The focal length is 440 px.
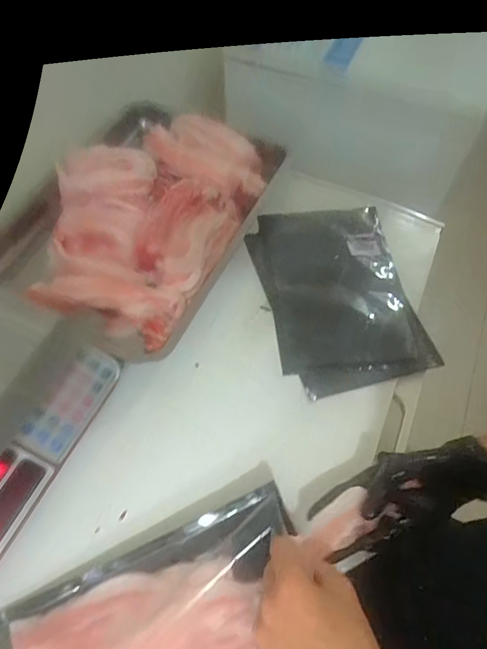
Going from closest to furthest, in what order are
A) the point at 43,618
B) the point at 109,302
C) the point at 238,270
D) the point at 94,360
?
the point at 43,618, the point at 94,360, the point at 109,302, the point at 238,270

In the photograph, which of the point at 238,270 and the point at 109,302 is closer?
the point at 109,302

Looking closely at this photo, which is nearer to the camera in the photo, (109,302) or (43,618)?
(43,618)

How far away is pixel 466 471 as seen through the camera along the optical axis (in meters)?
0.452

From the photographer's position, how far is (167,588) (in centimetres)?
43.0

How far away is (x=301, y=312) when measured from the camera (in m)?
0.628

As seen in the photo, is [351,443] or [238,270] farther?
[238,270]

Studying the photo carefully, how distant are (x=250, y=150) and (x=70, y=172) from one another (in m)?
0.291

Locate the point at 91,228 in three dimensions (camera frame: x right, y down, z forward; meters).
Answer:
(-0.222, -0.141, 0.638)

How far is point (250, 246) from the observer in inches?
27.77

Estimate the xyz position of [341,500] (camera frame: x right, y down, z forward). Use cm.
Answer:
(10.3, 18.5, 45.9)

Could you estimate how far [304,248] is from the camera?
68.1cm

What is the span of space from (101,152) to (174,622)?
60.8 centimetres

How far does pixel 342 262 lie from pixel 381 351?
156 millimetres

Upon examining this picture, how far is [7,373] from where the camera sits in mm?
466

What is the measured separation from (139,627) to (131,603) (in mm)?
22

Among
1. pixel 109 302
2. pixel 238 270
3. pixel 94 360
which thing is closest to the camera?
pixel 94 360

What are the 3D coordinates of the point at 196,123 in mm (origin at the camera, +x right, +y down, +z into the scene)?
(-79, -333, 725)

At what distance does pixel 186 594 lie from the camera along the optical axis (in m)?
0.423

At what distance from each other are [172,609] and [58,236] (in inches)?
19.71

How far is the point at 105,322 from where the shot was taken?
0.605 m

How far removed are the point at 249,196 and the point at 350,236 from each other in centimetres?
17.7

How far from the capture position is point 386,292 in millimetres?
639
